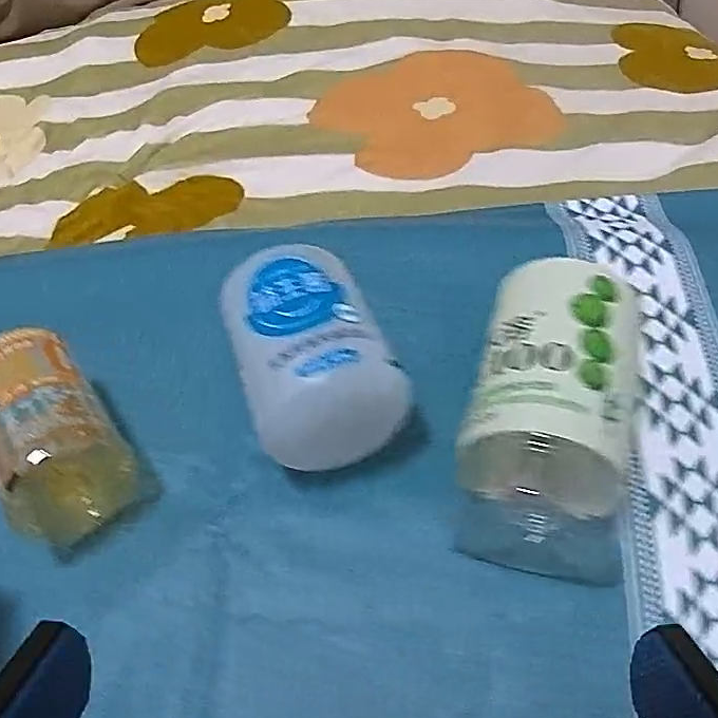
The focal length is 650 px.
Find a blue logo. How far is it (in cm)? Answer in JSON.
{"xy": [290, 297], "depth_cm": 24.1}
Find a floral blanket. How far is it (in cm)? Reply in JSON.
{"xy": [467, 82], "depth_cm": 71.7}
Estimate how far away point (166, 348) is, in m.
0.32
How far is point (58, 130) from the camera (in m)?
0.80
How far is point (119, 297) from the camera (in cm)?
34.3
